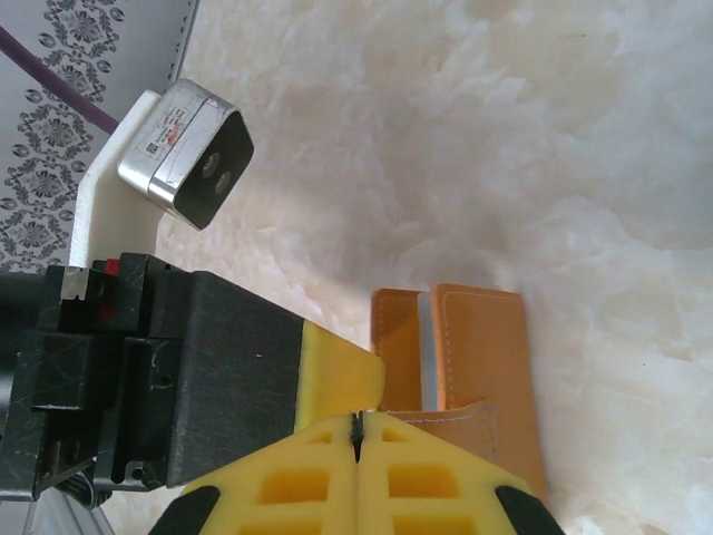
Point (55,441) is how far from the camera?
11.1 cm.
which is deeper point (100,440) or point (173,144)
Point (173,144).
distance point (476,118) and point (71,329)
20.7 cm.
